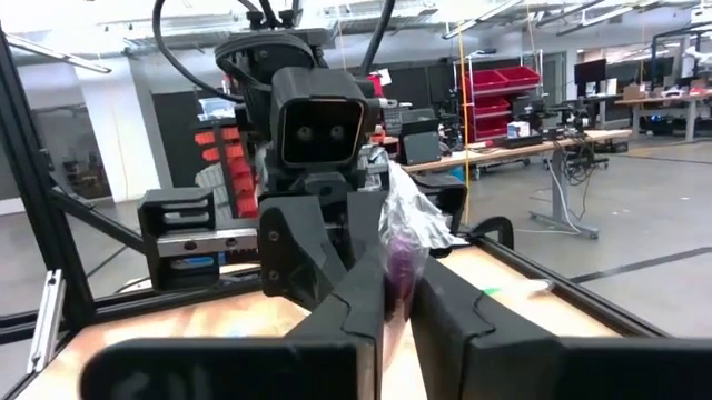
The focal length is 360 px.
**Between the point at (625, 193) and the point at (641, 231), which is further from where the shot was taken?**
The point at (625, 193), it's more distant.

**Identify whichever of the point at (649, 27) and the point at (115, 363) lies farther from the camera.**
That would be the point at (649, 27).

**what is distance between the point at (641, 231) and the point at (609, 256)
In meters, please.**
Close to 0.54 meters.

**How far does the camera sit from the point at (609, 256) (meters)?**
Roughly 2.33 meters.

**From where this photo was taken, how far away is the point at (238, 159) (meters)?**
Somewhere near 2.41 meters.

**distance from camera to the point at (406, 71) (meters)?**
About 5.01 meters.

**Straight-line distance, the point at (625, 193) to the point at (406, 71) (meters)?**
That's roughly 3.01 meters.

